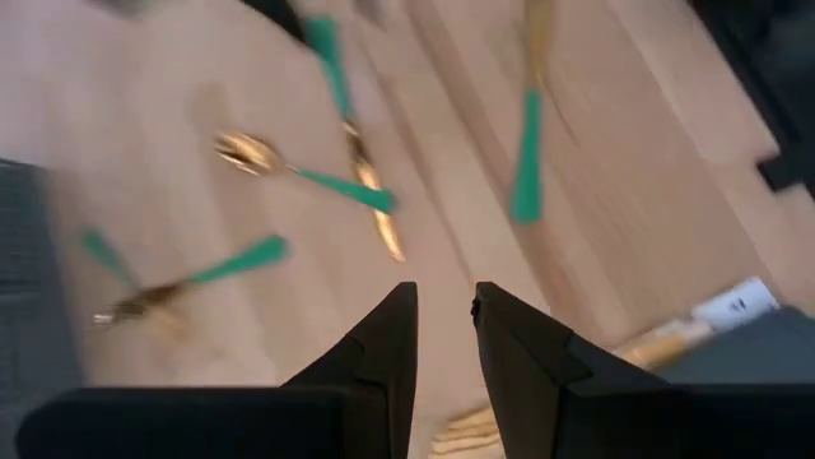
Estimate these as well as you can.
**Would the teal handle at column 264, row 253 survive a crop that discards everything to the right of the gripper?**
yes

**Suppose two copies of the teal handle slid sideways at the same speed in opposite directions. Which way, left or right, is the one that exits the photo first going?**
left

